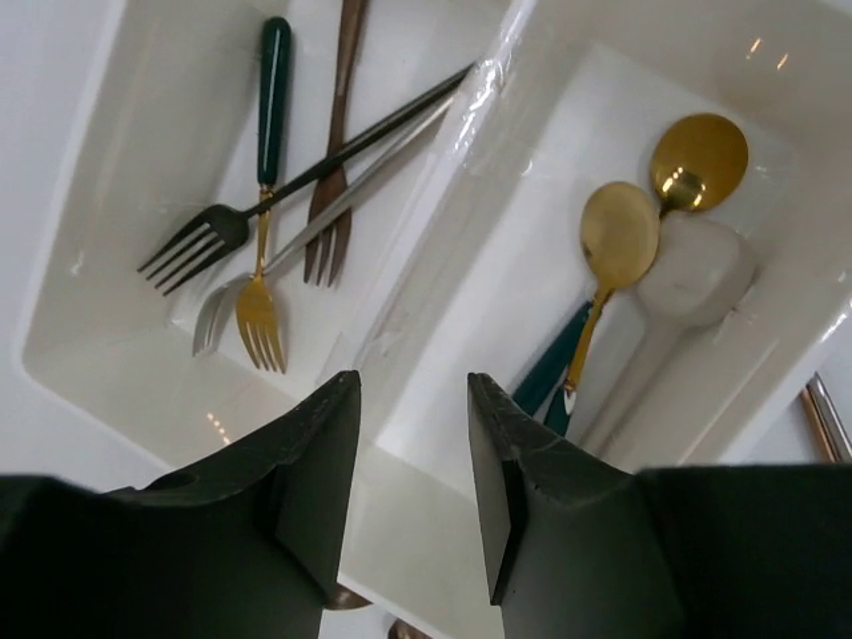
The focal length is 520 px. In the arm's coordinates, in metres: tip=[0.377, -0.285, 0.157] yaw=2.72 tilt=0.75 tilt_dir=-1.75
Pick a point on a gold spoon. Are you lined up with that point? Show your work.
Gold spoon: pixel (619, 225)
Spot straight below the gripper: (474, 317)
Offset right in the picture ≈ 0.069 m
Offset up in the picture ≈ 0.046 m
Picture right, in the arm's axes = (cos(yaw), sin(yaw)) = (cos(2.72), sin(2.72)) = (-0.912, 0.409)
Picture up, in the arm's axes = (-sin(yaw), cos(yaw)) = (-0.409, -0.912)
Move = offset right × picture right + offset up × picture up = 0.069 × (-0.912, 0.409) + 0.046 × (-0.409, -0.912) = (-0.082, -0.014) m
New position = tip + move = (0.377, -0.285) + (-0.082, -0.014) = (0.295, -0.299) m
Distance to move = √((-0.082)² + (-0.014)²) = 0.083 m
Lined up (within 0.02 m)? 0.083 ≥ 0.02, so no
